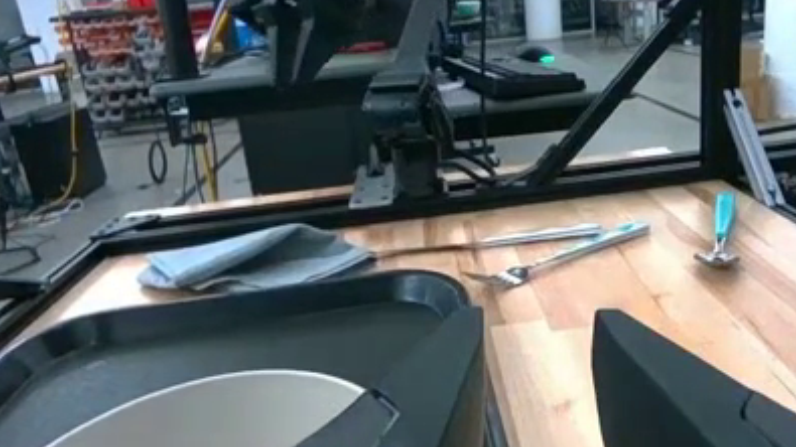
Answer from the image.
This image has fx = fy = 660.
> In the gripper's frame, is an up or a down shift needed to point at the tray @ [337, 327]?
down
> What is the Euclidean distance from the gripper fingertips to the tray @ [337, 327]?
42.8 cm
